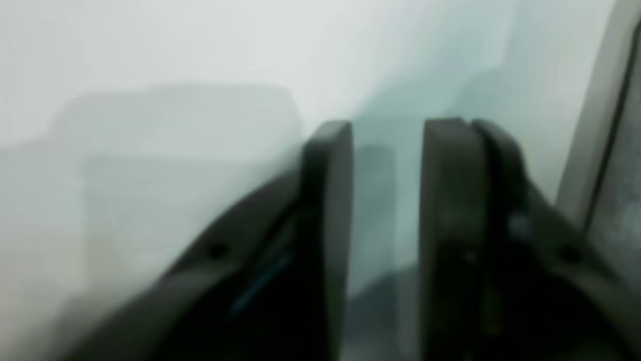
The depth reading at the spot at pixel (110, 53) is five inches.
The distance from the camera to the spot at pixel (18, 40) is five inches.
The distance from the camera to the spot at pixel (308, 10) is six inches.
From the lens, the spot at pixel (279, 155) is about six inches away.
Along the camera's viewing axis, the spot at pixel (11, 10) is five inches out.
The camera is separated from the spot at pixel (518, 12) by six inches.
